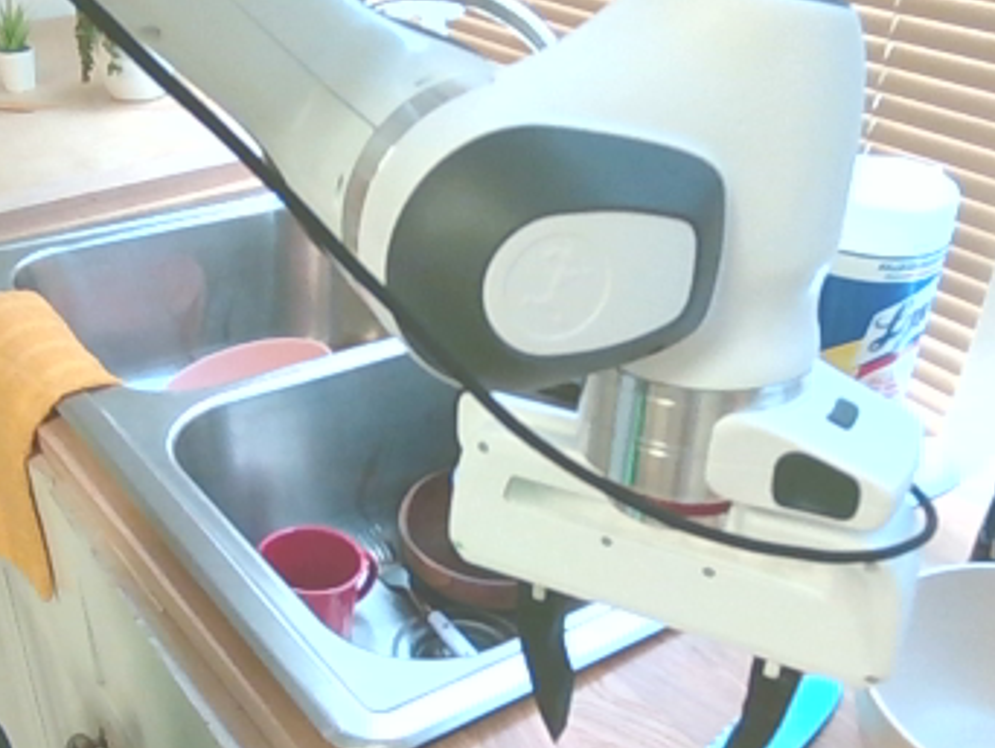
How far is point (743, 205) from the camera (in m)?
0.367
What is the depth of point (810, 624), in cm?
45.1
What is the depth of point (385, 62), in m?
0.410
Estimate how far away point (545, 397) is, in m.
0.482
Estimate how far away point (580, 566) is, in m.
0.498
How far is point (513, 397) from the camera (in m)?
0.493
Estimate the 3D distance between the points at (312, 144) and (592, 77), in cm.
11.6
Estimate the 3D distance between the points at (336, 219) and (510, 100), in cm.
7.9
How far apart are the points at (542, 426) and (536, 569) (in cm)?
6.7
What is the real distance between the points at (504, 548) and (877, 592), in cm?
15.9
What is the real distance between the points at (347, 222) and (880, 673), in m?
0.264
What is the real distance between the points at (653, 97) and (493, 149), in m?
0.055
